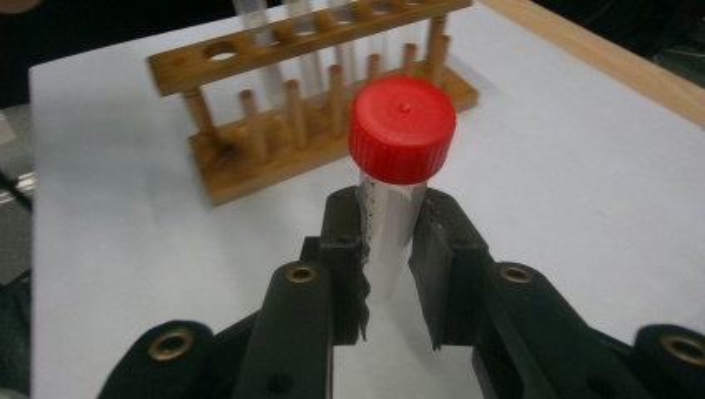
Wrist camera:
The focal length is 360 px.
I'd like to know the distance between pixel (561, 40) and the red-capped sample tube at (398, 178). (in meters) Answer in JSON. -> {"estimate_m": 0.485}
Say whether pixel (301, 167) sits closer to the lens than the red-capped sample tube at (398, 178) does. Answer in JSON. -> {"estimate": false}
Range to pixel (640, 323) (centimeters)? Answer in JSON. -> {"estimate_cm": 20.4}
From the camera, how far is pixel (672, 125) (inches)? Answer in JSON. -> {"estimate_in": 12.1}
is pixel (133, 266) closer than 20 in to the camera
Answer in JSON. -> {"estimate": true}
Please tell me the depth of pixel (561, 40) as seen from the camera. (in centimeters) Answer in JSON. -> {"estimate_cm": 43.3}
